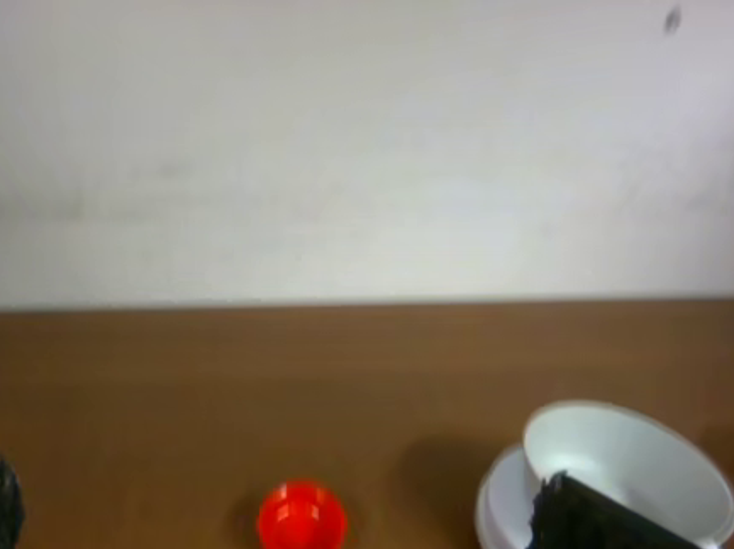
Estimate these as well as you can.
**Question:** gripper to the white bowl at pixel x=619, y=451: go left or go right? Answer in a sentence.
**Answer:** From the hand's current position, the white bowl at pixel x=619, y=451 is to the right.

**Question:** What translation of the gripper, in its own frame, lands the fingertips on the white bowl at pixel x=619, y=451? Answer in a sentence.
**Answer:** You'd move 24.0 cm to the right, 19.6 cm down and 23.8 cm forward.

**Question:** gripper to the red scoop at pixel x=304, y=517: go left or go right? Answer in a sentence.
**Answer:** From the hand's current position, the red scoop at pixel x=304, y=517 is to the right.

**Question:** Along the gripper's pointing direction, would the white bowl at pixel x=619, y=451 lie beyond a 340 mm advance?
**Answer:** No

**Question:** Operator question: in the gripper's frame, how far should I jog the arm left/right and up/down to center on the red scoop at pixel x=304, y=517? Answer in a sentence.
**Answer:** The gripper should go 1.2 cm to the right and 23.3 cm down.

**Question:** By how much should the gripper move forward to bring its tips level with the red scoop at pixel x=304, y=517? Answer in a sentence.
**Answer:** Along where the gripper points, the separation between its tips and the red scoop at pixel x=304, y=517 is 21.2 cm.

